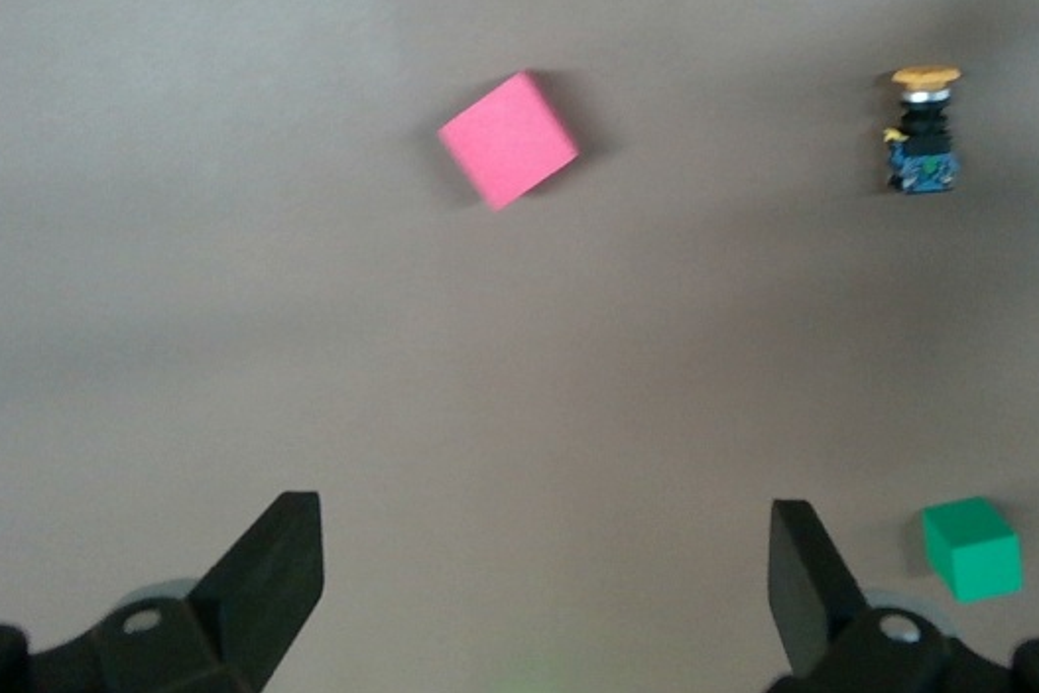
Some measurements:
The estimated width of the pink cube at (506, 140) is 6.3 cm.
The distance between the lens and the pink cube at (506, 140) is 45.2 cm.
